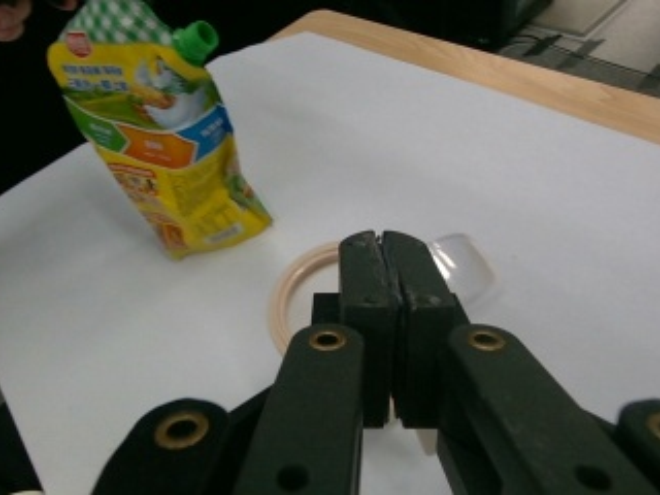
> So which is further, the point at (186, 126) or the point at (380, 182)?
point at (380, 182)
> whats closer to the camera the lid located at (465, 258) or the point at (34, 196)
lid located at (465, 258)
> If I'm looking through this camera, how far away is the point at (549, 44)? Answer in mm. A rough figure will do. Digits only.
1655
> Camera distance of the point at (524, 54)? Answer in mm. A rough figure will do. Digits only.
1649
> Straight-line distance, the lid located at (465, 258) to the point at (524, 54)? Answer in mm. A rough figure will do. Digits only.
1628
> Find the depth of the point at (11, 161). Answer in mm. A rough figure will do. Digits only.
972
